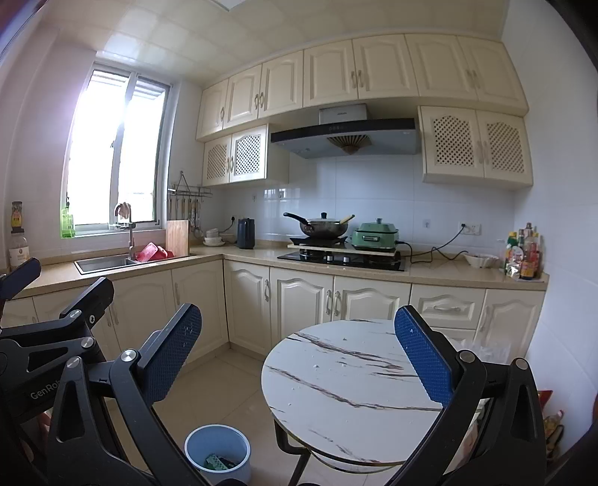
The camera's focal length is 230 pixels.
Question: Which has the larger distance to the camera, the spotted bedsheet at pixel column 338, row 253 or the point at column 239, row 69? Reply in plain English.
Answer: I don't see a spotted bedsheet.

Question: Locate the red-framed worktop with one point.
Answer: I'd need a view that shows the red-framed worktop, and this one doesn't.

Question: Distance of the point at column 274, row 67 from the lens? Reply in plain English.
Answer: 1.38m or so.

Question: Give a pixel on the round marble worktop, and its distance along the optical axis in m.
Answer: column 348, row 393, 0.39m

